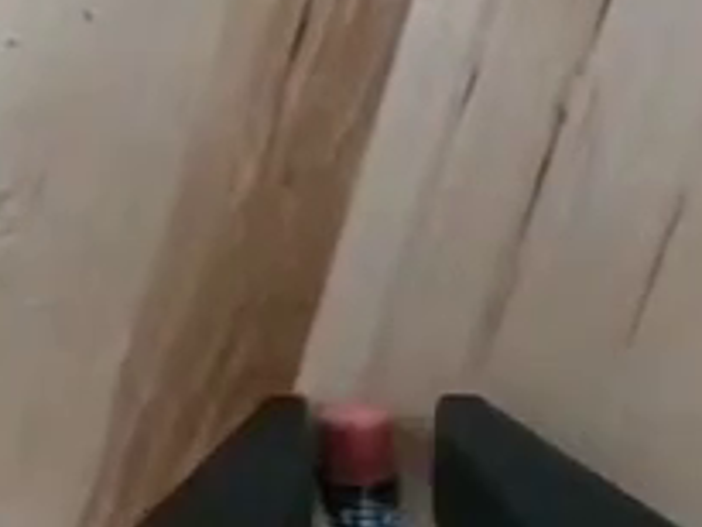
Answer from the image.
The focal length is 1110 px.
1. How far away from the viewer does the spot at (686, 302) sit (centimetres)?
11.1 cm
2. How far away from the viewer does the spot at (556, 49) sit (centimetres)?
10.6 cm
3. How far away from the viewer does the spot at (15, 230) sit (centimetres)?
10.2 cm
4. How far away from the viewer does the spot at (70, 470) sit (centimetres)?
10.6 cm
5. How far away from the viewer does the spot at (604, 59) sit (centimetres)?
10.6 cm
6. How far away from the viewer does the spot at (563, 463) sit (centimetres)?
8.9 cm
